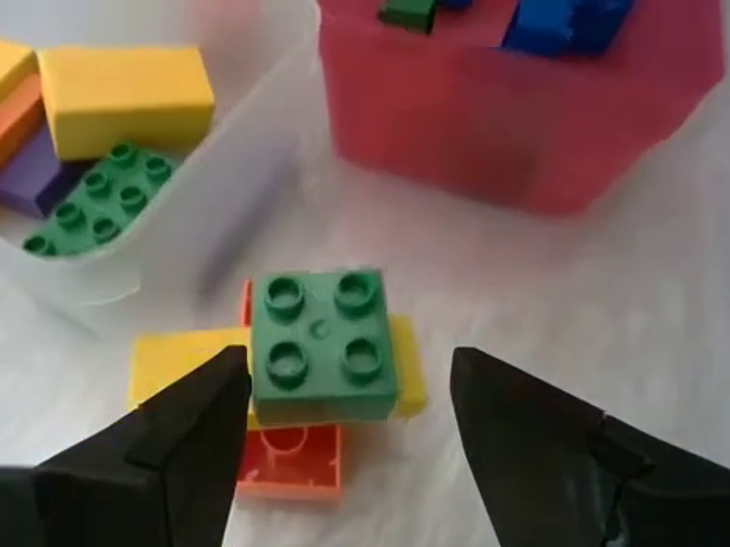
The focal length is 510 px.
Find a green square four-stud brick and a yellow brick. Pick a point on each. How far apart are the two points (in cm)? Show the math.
Green square four-stud brick: at (324, 371), depth: about 10.9 cm
Yellow brick: at (132, 93), depth: about 18.8 cm
Gap in the image plane: about 11.1 cm
Depth gap = 18.8 - 10.9 = 7.9 cm
Total distance = sqrt(gap in the image plane^2 + depth gap^2) = sqrt(11.1^2 + 7.9^2) = 13.6 cm
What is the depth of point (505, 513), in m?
0.082
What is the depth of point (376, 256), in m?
0.198
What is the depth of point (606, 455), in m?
0.061
